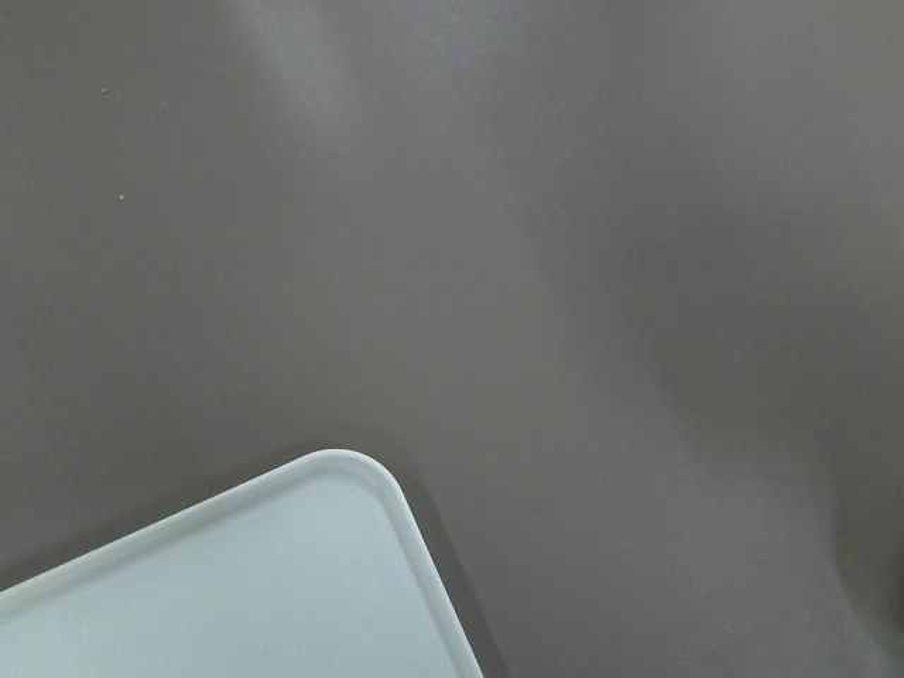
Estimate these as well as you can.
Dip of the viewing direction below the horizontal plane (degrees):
76°
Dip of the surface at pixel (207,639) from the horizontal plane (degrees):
2°
